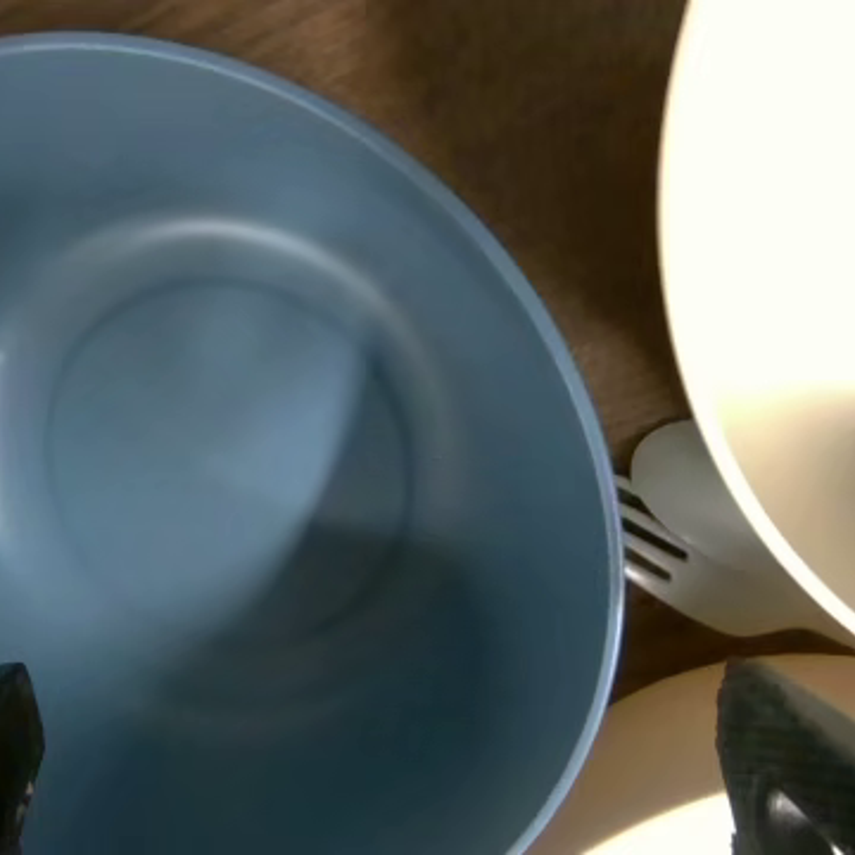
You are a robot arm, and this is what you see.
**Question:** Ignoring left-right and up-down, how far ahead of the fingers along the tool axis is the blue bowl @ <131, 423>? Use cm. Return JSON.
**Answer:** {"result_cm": 10.0}

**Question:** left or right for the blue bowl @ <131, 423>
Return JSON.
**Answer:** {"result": "left"}

